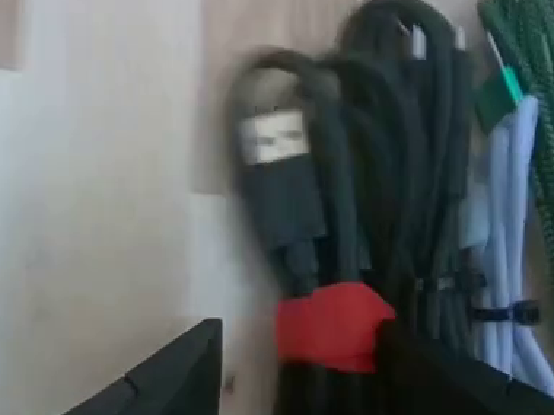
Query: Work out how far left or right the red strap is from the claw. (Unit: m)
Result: 0.005 right
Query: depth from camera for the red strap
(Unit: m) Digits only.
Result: 0.100
